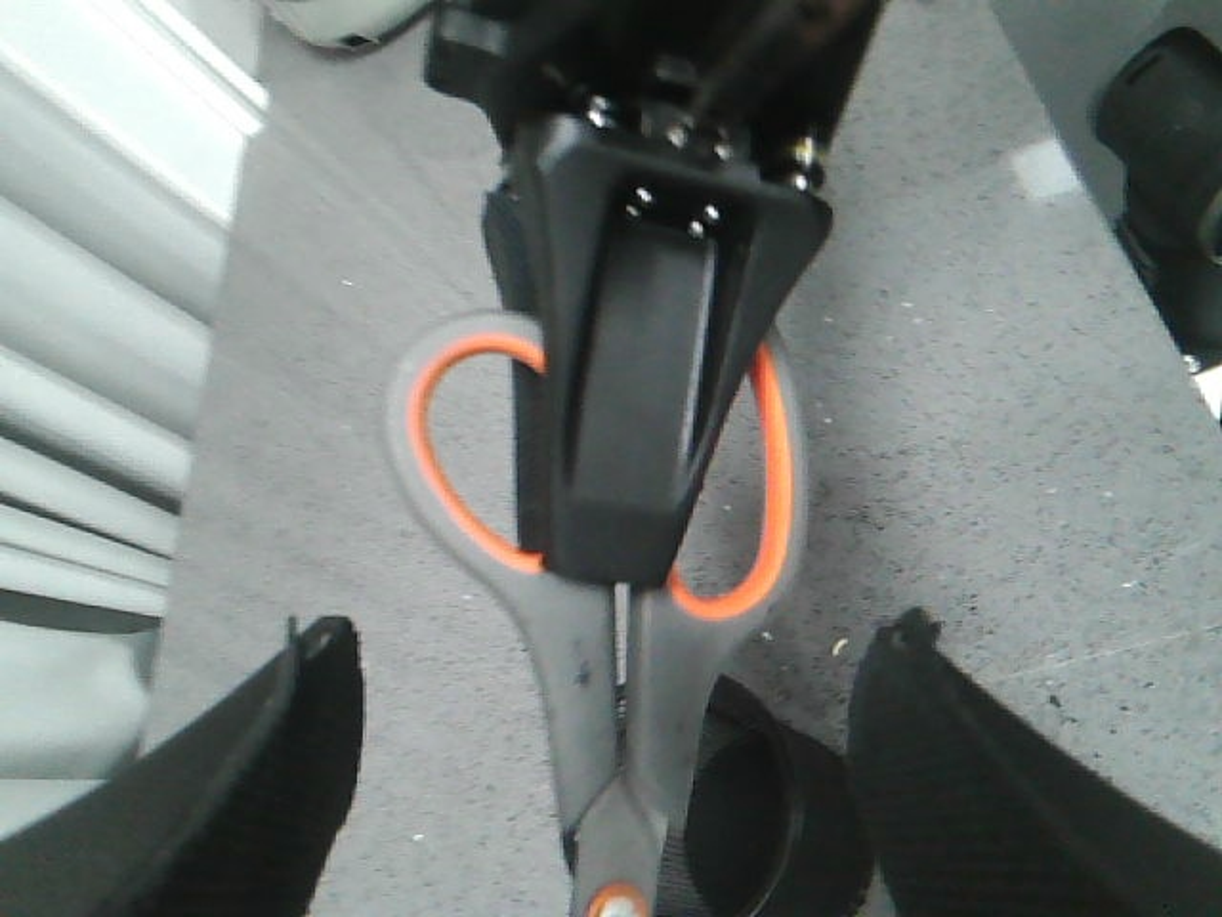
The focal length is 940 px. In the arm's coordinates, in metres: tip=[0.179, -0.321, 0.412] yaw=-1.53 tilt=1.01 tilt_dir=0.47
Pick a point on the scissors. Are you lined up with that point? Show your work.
Scissors: at (621, 765)
Where the gripper would land if lowered vertically: (1044, 877)
Gap right in the picture ≈ -0.029 m
Gap up in the picture ≈ 0.001 m
Picture right, in the arm's axes = (cos(yaw), sin(yaw)) = (cos(-1.53), sin(-1.53)) = (0.041, -0.999)
Picture up, in the arm's axes = (-sin(yaw), cos(yaw)) = (0.999, 0.041)
Move = gap right × picture right + gap up × picture up = -0.029 × (0.041, -0.999) + 0.001 × (0.999, 0.041) = (0.000, 0.029) m
Goal = tip + move = (0.179, -0.321) + (0.000, 0.029) = (0.179, -0.292) m
Length of the move = √(0.000² + 0.029²) = 0.029 m
Lined up (within 0.02 m)? 0.029 ≥ 0.02, so no
